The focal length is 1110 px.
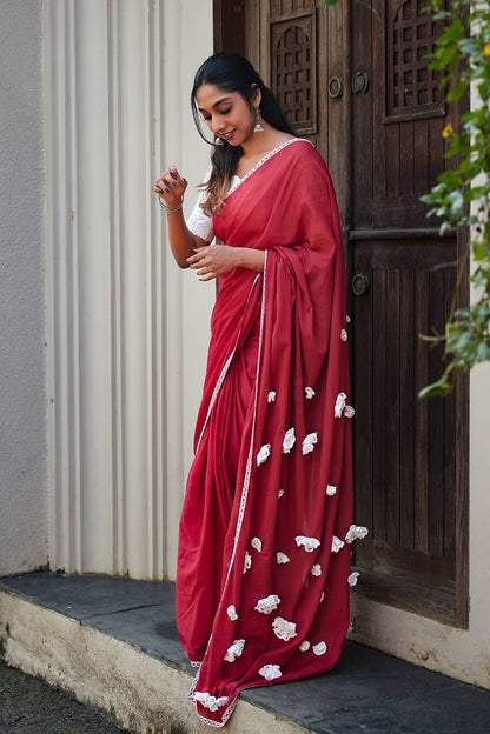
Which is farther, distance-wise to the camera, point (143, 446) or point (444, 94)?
point (143, 446)

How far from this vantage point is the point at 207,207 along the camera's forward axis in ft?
11.3

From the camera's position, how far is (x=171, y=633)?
377 cm

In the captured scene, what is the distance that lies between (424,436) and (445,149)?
0.89 meters

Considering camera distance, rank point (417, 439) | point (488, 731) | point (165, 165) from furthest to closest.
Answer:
point (165, 165) → point (417, 439) → point (488, 731)

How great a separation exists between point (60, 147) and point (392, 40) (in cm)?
162

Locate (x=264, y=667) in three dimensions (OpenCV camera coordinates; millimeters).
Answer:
(57, 880, 3242)

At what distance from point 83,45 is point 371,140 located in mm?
1500

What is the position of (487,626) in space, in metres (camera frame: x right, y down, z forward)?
(0.69, 0.74, 3.17)

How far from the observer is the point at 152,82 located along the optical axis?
14.4ft

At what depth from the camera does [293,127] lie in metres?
3.89

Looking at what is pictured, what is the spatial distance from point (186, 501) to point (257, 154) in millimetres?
1091

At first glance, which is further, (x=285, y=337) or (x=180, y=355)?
(x=180, y=355)

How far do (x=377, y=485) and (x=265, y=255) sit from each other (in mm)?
954

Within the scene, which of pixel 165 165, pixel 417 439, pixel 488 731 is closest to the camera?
pixel 488 731

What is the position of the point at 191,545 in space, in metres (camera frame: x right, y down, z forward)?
(-0.17, 0.55, 3.44)

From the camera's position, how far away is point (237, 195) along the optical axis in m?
3.32

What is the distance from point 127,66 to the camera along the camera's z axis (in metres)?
4.43

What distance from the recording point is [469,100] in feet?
10.4

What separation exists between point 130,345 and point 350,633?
4.95 ft

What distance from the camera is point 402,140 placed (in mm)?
3512

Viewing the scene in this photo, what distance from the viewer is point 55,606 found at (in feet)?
13.7

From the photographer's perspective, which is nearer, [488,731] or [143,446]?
[488,731]
